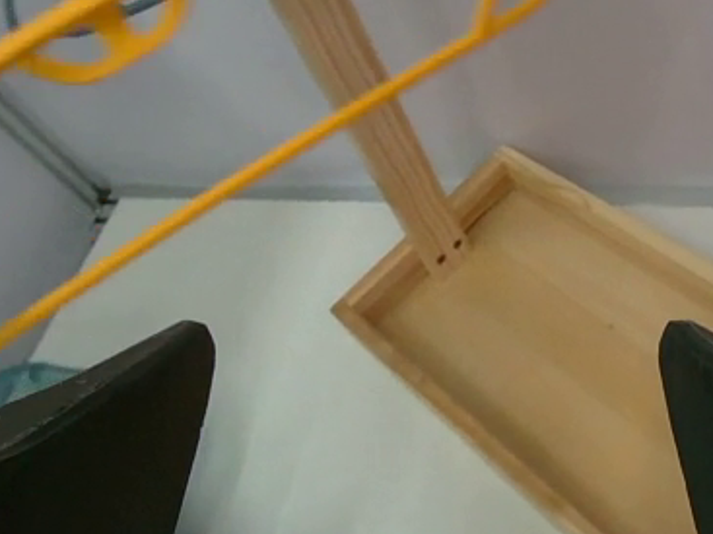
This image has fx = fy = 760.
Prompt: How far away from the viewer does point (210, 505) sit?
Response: 71.7 centimetres

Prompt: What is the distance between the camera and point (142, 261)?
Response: 93.7 centimetres

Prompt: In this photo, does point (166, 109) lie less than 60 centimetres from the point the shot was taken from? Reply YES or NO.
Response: NO

